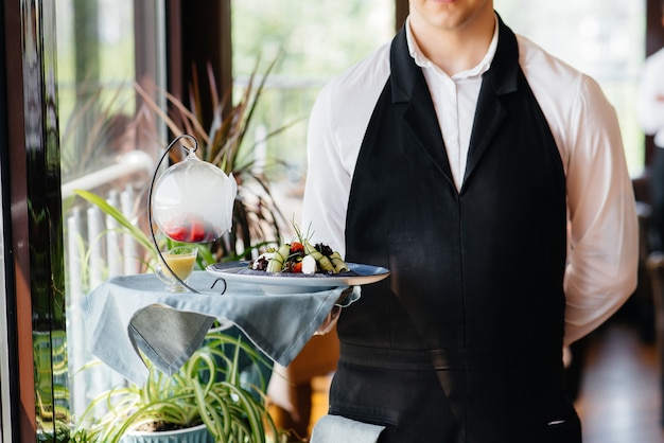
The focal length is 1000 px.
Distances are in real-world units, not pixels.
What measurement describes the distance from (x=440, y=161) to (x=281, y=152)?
17.4ft

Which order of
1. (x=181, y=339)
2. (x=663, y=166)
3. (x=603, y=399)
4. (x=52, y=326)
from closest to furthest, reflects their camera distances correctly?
(x=181, y=339), (x=52, y=326), (x=603, y=399), (x=663, y=166)

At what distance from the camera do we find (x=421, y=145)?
1774 millimetres

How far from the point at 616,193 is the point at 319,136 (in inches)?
21.6

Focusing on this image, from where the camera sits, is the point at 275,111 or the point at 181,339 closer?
the point at 181,339

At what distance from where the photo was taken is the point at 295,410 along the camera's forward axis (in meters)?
2.96

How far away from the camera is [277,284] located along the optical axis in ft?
4.99

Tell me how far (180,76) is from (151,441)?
1.61 metres

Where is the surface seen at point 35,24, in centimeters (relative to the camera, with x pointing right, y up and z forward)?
(-51, 34, 172)

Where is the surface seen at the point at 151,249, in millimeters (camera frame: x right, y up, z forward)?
(-468, -73, 2578)

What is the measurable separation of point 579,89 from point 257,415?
116 centimetres

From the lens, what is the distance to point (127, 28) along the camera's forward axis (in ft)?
10.8

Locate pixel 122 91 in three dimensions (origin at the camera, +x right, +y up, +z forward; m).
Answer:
(-0.66, 0.41, 3.16)

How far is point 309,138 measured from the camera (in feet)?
6.19

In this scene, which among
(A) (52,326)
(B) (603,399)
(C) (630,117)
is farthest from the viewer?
(C) (630,117)

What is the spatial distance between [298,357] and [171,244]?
557 millimetres

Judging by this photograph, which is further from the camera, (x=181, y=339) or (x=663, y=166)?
(x=663, y=166)

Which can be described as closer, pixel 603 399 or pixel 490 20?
pixel 490 20

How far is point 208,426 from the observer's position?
7.64ft

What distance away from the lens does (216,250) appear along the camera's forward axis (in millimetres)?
3000

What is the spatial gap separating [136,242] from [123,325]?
1621 millimetres

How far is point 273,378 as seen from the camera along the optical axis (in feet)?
10.0

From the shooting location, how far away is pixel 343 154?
1833mm
